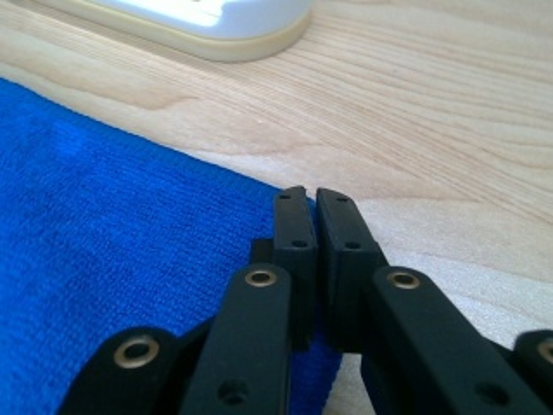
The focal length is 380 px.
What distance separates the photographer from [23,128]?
5.45 inches

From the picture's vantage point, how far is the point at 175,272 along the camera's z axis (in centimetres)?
9.4

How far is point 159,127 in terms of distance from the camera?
0.141 metres

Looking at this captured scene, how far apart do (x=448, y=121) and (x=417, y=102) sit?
0.014m

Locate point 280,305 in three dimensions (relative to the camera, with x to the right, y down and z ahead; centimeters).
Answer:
(0.1, 1.6, 6.3)

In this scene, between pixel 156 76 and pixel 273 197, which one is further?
pixel 156 76

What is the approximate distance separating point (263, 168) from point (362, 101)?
49mm

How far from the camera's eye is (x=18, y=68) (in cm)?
16.2

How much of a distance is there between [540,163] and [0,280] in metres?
0.166

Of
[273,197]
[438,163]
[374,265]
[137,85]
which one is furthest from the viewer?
[137,85]

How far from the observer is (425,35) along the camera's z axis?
164 millimetres

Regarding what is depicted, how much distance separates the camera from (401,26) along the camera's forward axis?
16.7 centimetres

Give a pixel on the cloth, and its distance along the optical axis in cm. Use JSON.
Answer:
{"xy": [69, 241], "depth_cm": 9.9}

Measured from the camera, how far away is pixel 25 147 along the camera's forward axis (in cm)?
13.4

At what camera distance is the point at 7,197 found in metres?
0.123

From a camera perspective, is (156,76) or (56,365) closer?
(56,365)

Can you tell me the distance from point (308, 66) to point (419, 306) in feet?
0.394

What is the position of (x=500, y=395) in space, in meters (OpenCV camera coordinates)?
(0.028, 0.023, 0.046)
